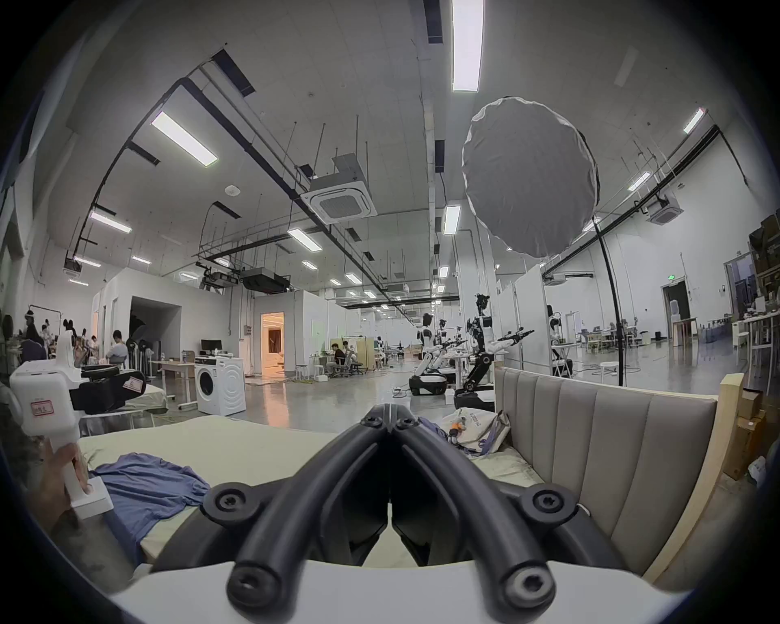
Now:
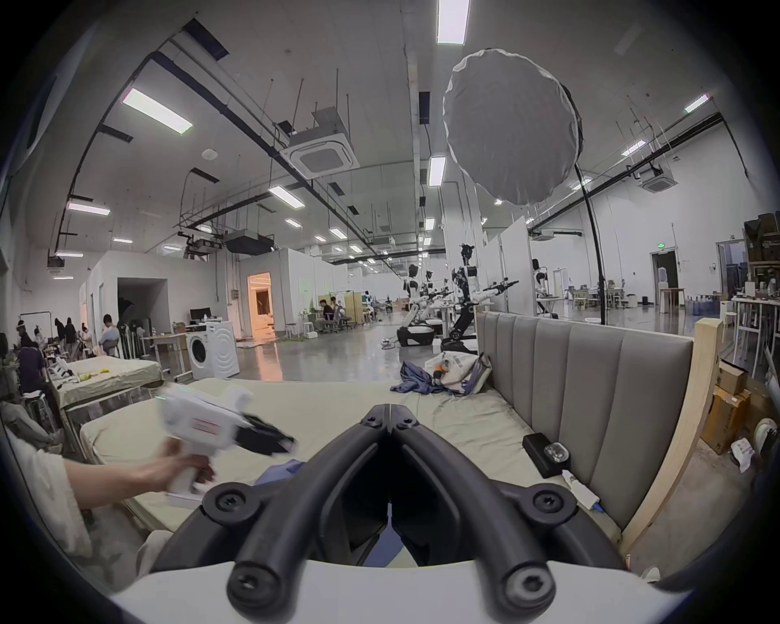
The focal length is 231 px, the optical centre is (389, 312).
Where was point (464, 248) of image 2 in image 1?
[480, 298]
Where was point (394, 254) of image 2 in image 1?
[407, 301]
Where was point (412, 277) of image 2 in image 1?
[426, 325]
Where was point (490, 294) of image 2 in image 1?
[505, 345]
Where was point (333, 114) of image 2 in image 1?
[352, 161]
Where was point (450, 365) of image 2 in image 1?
[467, 423]
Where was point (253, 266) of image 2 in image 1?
[267, 304]
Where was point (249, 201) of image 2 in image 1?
[268, 240]
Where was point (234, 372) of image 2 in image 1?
[240, 409]
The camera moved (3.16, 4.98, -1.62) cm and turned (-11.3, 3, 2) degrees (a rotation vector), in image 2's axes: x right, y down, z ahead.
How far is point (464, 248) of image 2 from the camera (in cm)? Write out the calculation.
In image 1: (480, 298)
Lens distortion: small
Corrected for the turn = (480, 298) rotated by (11.3, -3, -2) degrees = (468, 249)
Parallax in x = 468 − 464 = 4 px, too small to triangulate
Estimated depth ≈ 275.0 cm
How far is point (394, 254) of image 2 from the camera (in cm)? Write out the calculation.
In image 1: (407, 301)
Lens distortion: small
Corrected for the turn = (407, 301) rotated by (11.3, -3, -2) degrees = (394, 254)
Parallax in x = 394 − 394 = 0 px, too small to triangulate
Estimated depth ≈ 820.1 cm
